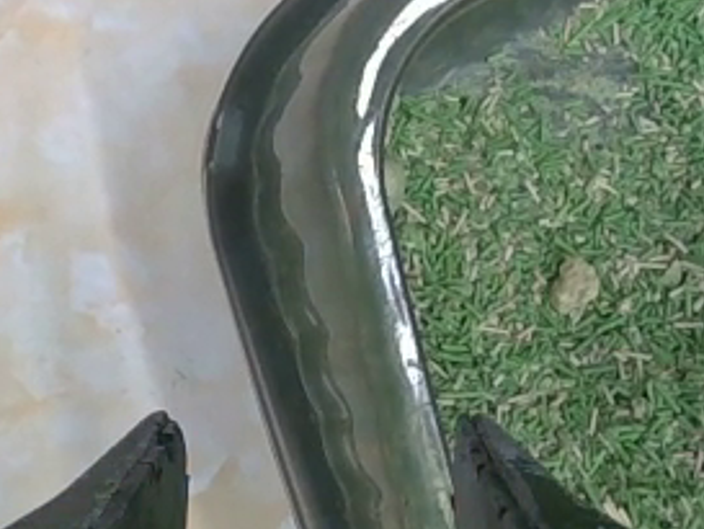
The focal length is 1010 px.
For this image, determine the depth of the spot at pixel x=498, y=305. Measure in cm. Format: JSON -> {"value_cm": 28}
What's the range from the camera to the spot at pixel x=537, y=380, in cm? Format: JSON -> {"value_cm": 27}
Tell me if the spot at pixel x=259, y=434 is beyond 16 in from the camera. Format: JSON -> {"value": false}
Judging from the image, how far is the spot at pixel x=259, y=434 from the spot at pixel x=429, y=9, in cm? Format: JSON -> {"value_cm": 15}
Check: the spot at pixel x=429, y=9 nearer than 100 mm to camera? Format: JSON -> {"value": false}
